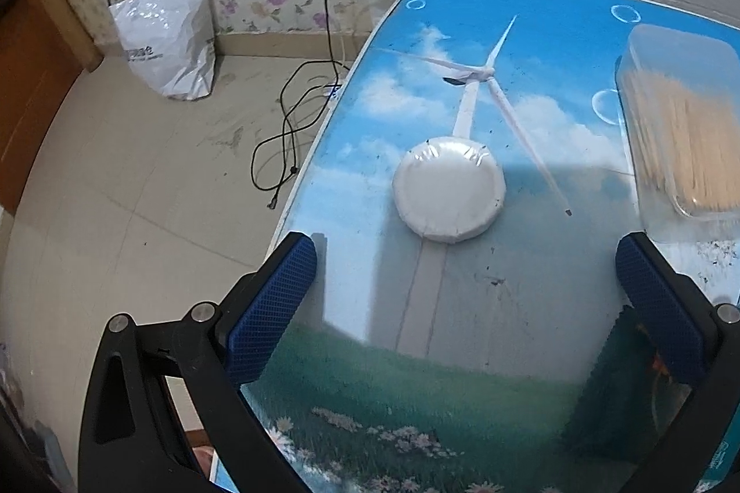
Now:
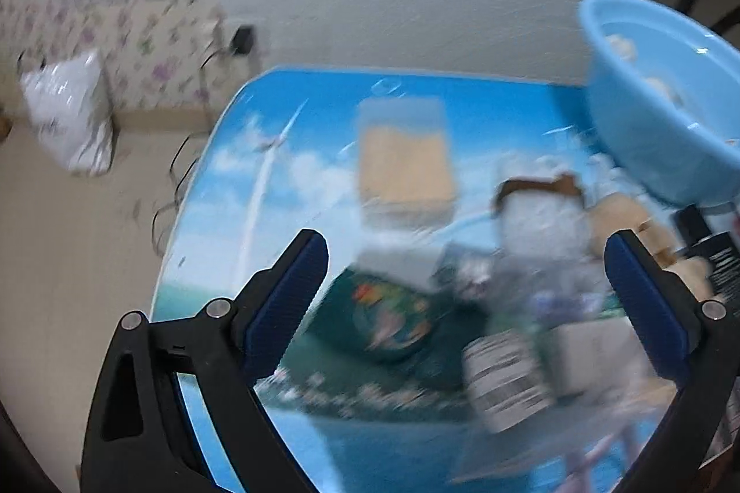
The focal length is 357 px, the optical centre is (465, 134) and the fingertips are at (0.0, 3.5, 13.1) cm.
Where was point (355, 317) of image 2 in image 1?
[652, 402]
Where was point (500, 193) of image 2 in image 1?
out of view
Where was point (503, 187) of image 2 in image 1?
out of view
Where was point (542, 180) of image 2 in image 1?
out of view
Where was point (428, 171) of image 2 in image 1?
[725, 155]
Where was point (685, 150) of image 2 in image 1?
out of view
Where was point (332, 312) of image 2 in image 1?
[606, 392]
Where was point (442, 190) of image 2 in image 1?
out of view
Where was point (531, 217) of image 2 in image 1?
out of view
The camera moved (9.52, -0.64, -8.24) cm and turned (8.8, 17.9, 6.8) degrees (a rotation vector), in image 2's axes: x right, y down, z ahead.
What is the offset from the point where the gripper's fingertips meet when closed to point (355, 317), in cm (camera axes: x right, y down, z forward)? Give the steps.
Match in image 1: (652, 402)
Lens distortion: too large to triangulate
Estimated depth ≈ 15.5 cm
Right of the camera ≈ -5.5 cm
Down from the camera ≈ 9.1 cm
From the fingertips = (right, down, depth) − fingertips = (-5.5, 9.1, 15.5) − (0.0, 3.5, 13.1) = (-5.5, 5.6, 2.4) cm
Between the fingers? no
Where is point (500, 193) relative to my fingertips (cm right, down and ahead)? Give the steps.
Match in image 1: out of view, so can't triangulate
Estimated depth ≈ 21.6 cm
Right of the camera = (x − centre x) × depth / focal length = (500 − 465) × 21.6 / 357 = 2.1 cm
Down from the camera = (y − centre y) × depth / focal length = (193 − 134) × 21.6 / 357 = 3.6 cm
From the fingertips = (right, down, depth) − fingertips = (2.1, 3.6, 21.6) − (0.0, 3.5, 13.1) = (2.1, 0.1, 8.5) cm
Between the fingers? no
